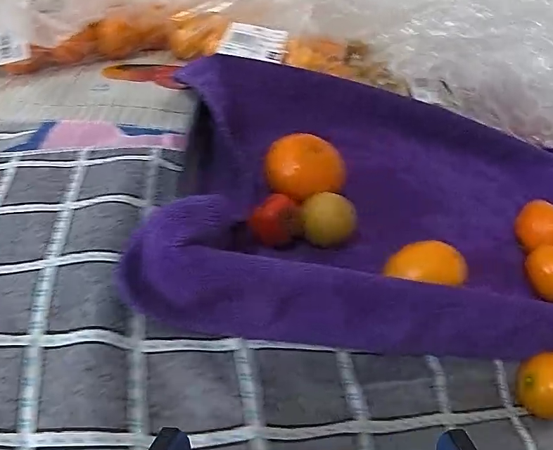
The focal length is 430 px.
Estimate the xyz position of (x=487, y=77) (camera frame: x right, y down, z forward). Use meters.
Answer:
(0.188, -0.148, 0.354)

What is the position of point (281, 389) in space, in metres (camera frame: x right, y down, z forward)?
(0.001, 0.060, 0.151)

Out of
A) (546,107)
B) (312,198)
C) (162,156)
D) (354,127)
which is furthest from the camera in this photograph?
(546,107)

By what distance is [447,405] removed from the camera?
16.2 cm

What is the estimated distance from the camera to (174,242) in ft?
0.471

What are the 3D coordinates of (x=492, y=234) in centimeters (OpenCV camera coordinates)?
(14.4, 0.1, 26.5)

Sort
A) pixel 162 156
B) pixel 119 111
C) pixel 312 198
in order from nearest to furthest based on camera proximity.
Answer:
1. pixel 312 198
2. pixel 162 156
3. pixel 119 111

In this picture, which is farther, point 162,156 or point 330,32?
point 330,32

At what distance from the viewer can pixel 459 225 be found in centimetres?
26.0

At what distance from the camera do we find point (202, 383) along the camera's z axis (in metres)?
0.146

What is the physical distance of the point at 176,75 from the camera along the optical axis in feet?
0.893

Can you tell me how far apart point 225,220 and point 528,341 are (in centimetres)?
15.2

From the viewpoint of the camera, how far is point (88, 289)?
0.160m

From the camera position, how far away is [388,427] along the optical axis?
0.487 ft

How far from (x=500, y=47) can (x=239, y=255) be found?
0.340 meters

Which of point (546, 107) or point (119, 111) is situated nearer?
point (119, 111)

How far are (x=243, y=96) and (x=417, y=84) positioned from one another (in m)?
0.170

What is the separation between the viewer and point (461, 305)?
163 mm

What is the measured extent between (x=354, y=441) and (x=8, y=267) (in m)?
0.162

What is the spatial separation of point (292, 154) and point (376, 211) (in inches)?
2.49

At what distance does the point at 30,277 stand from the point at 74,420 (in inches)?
2.72

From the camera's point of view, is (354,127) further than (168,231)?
Yes

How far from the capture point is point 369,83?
363 millimetres
